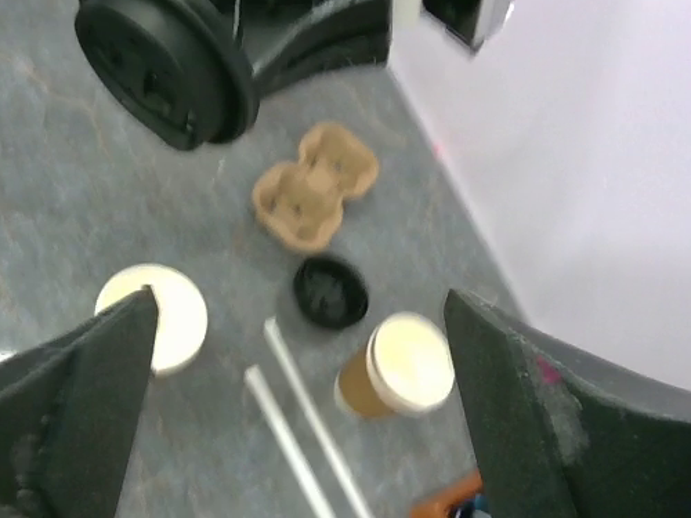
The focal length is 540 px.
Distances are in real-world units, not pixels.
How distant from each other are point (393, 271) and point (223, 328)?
250mm

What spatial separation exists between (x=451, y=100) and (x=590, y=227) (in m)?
0.297

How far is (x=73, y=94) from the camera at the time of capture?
1.932ft

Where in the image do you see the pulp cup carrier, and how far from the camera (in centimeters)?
[317,185], 65.2 centimeters

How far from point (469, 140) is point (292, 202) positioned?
1.111ft

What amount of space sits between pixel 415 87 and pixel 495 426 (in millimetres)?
885

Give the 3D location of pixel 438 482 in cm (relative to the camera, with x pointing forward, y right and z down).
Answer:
(59.2, 9.8, 23.8)

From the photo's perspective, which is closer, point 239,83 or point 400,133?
point 239,83

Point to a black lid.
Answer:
(165, 47)

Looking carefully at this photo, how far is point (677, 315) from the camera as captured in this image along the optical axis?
25.83 inches

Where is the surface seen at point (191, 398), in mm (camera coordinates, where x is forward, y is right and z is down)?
(500, -144, 130)

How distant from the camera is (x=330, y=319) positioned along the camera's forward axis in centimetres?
58.9

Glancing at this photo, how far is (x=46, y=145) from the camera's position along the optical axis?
54.3cm

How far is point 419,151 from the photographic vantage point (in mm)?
863

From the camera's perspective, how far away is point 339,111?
0.810m

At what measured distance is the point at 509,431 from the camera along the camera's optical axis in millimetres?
98

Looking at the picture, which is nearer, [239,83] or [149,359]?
[149,359]

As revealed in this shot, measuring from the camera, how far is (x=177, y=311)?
1.426 feet

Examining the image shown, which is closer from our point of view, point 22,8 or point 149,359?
point 149,359
